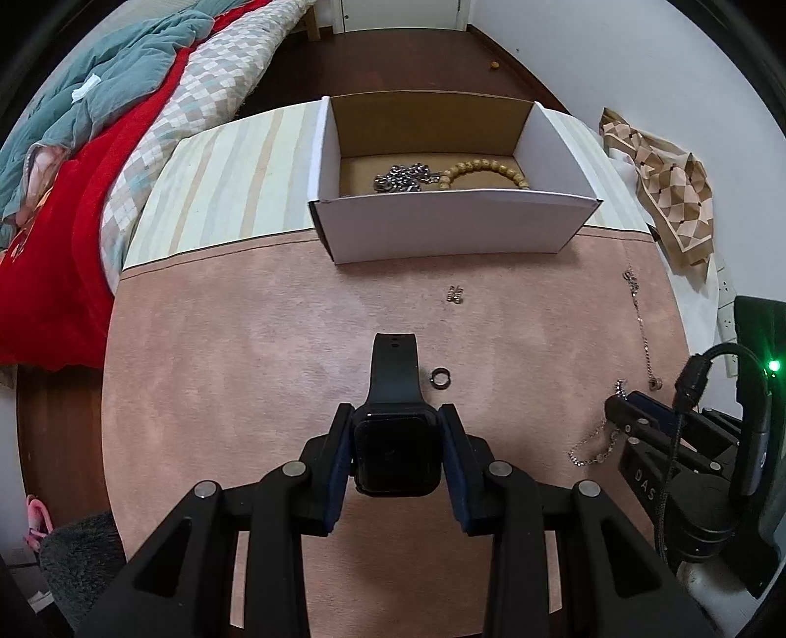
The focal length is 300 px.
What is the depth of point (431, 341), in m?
0.195
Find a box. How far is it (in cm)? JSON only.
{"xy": [367, 134], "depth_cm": 21.8}
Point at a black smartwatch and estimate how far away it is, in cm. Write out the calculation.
Location: (397, 435)
Edges: (353, 415), (437, 415)
Apparent size = 437 − 353 = 84 px
Real size ≈ 3.0 cm
Depth = focal length × real size ÷ apparent size = 300 × 3.0 ÷ 84 = 10.7 cm
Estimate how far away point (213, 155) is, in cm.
25.3
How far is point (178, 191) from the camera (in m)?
0.239
